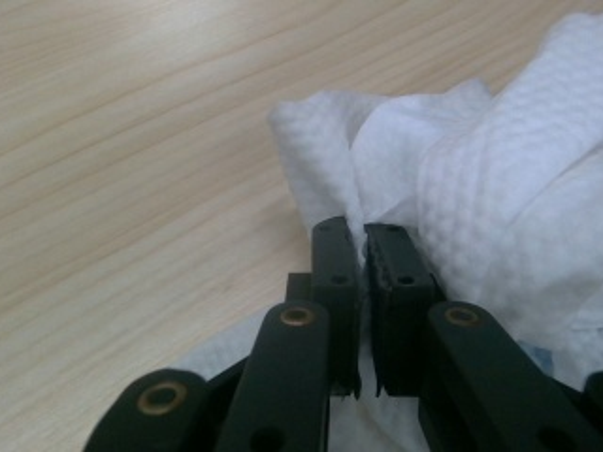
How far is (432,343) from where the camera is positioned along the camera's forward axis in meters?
0.068

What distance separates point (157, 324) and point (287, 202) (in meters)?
0.056

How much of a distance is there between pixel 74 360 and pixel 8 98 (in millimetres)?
97

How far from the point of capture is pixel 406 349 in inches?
3.01

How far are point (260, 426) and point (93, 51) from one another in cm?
16.0

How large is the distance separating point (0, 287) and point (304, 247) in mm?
91

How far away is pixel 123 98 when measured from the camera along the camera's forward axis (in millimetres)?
151

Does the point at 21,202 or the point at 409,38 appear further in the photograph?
the point at 409,38

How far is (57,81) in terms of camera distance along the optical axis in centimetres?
15.2

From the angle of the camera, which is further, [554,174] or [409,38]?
[409,38]

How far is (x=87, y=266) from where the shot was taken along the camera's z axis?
12.8 cm

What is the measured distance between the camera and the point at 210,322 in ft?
0.404

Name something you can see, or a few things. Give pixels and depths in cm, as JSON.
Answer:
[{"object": "pale wood-grain table", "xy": [59, 142], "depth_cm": 14.3}]

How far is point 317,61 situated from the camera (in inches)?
6.42

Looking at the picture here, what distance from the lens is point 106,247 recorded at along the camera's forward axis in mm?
130

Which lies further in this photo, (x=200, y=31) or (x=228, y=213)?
(x=200, y=31)

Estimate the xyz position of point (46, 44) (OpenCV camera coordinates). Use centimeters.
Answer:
(-9.7, -6.9, 15.8)

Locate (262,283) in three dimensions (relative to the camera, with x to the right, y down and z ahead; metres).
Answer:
(-0.012, 0.018, 0.129)
